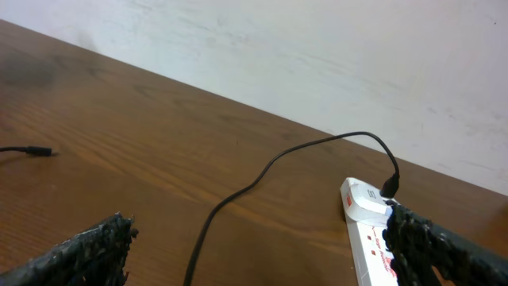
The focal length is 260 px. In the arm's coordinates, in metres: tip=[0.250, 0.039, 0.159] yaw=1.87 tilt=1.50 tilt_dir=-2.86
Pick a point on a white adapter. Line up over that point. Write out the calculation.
White adapter: pixel (367, 211)
Where the gripper would land: below the picture
Error right in the picture ≈ 0.182 m
Error up in the picture ≈ 0.176 m
Picture right, in the arm's axes = (cos(yaw), sin(yaw)) = (cos(1.87), sin(1.87)) = (-0.295, 0.956)
Picture up, in the arm's axes = (-sin(yaw), cos(yaw)) = (-0.956, -0.295)
Move = error right × picture right + error up × picture up = 0.182 × (-0.295, 0.956) + 0.176 × (-0.956, -0.295) = (-0.222, 0.122) m
Goal = tip + move = (0.250, 0.039) + (-0.222, 0.122) = (0.028, 0.161) m
Distance to move = √((-0.222)² + 0.122²) = 0.253 m
Lined up before the move (within 0.02 m)? 0.253 ≥ 0.02, so no
